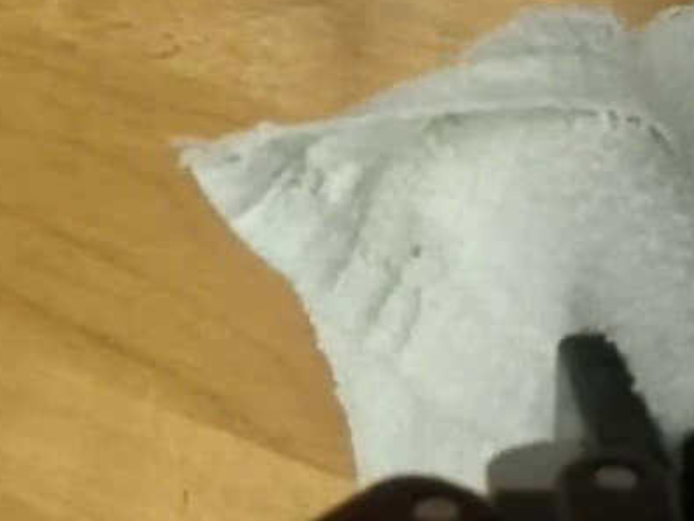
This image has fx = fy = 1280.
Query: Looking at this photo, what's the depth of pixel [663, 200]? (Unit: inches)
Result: 6.8 inches.
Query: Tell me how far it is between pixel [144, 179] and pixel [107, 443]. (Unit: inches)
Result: 2.6 inches.
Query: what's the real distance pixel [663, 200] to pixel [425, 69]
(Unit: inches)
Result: 4.4 inches.
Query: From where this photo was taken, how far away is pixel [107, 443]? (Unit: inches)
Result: 12.3 inches.
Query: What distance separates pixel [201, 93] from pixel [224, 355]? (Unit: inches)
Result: 2.4 inches.
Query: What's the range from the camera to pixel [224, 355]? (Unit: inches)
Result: 11.8 inches.
